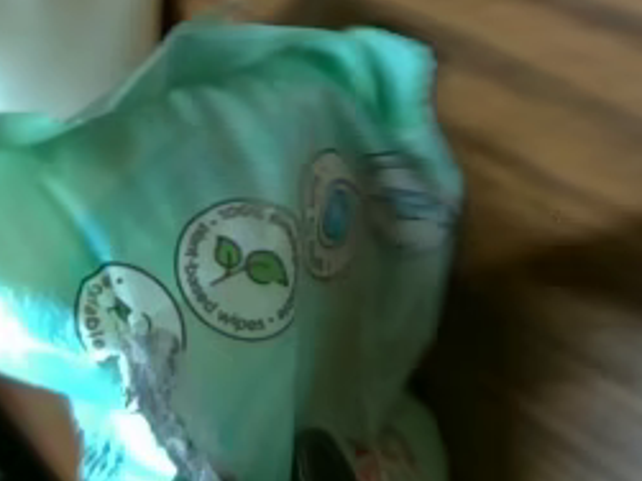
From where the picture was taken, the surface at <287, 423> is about 3.1 inches away.
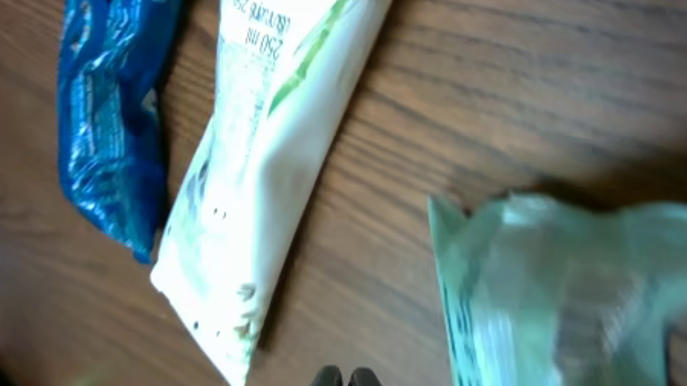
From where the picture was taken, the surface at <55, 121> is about 11.1 inches away.
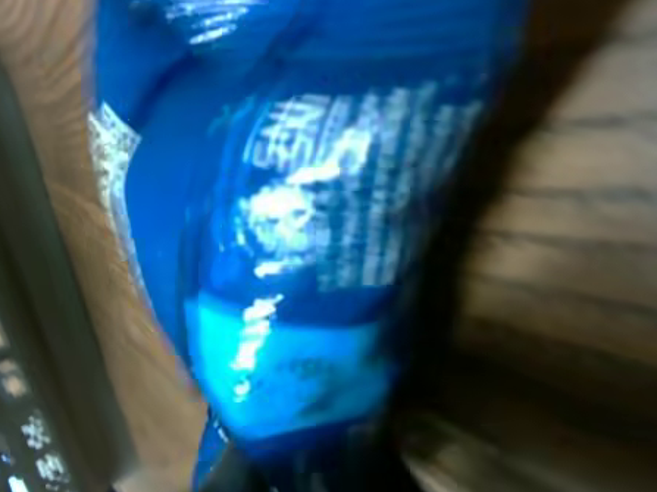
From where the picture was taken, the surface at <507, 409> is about 3.0 inches away.
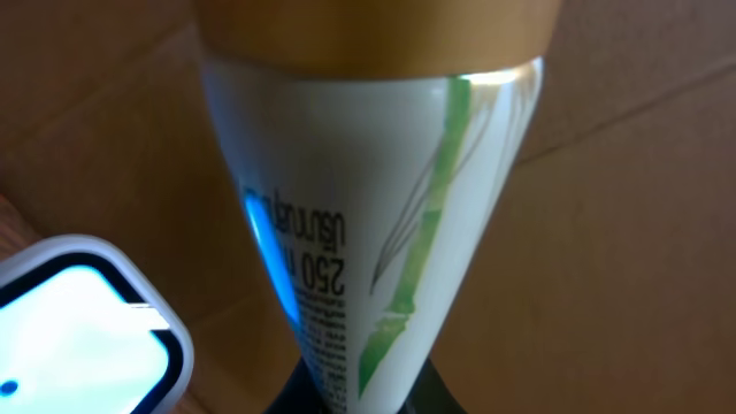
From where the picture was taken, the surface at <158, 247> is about 9.3 inches away.
